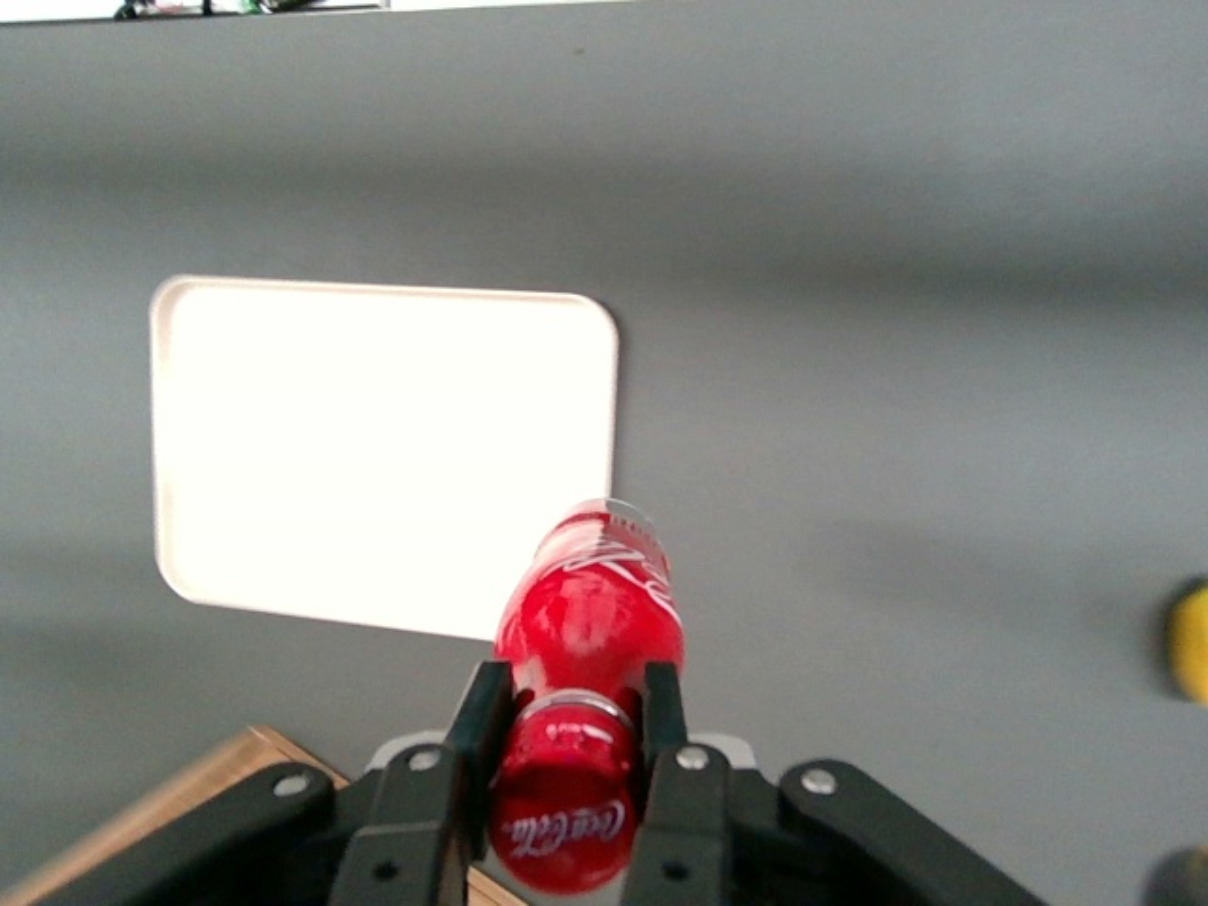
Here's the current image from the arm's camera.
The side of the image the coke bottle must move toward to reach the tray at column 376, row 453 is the left.
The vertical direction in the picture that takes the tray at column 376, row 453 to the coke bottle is down.
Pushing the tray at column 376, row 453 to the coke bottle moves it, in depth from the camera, closer
